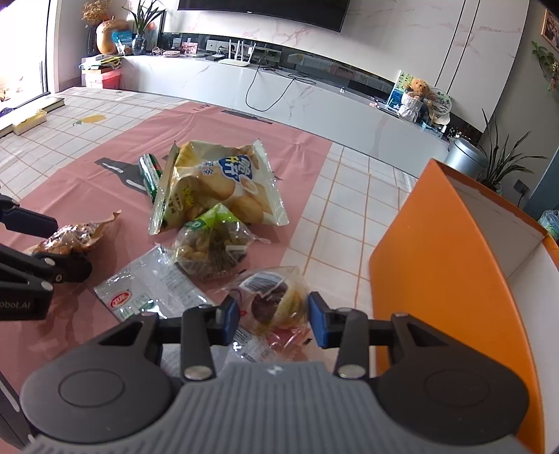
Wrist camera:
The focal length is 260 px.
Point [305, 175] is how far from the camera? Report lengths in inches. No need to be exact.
around 13in

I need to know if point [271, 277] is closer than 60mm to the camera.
nope

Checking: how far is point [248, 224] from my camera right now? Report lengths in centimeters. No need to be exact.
around 24cm

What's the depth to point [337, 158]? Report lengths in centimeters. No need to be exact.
around 39cm

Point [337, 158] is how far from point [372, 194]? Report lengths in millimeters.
around 92mm

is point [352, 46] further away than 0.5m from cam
yep

